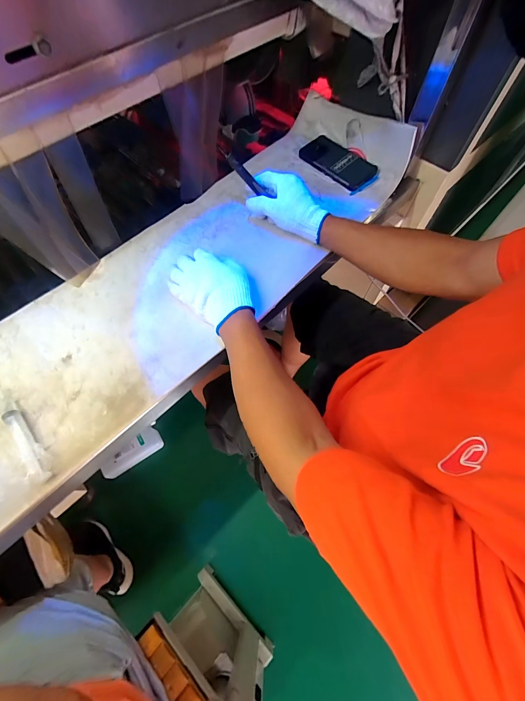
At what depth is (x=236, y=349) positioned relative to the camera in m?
0.418

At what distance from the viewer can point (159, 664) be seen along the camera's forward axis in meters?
0.506

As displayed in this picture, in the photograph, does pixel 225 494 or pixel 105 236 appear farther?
pixel 225 494

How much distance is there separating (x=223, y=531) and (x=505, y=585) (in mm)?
1116

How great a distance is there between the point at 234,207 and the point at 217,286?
254 millimetres

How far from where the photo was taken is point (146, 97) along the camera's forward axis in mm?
468

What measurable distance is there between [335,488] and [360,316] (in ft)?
1.534

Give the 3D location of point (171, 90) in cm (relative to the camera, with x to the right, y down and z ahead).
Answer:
(-14.5, -41.4, 47.9)

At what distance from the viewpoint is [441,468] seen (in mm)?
234

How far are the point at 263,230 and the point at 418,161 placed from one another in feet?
1.220

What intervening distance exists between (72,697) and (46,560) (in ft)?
1.252

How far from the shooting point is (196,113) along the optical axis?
1.824 ft

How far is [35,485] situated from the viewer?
40.1cm

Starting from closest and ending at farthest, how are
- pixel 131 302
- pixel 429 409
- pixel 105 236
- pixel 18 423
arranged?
pixel 429 409, pixel 18 423, pixel 131 302, pixel 105 236

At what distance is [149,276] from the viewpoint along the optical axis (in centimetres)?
55.3

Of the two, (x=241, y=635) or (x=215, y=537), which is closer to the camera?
(x=241, y=635)

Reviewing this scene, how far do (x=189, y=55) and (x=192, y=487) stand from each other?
119.5 cm

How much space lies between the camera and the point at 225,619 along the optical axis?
83.5 cm

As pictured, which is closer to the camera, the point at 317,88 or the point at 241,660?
the point at 317,88

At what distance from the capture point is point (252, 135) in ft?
2.472

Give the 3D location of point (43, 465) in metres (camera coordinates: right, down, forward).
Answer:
(-0.292, 0.153, 0.399)

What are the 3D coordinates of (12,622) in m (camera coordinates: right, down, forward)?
(-0.397, 0.432, 0.477)

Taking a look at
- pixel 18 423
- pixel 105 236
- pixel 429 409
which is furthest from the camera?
pixel 105 236
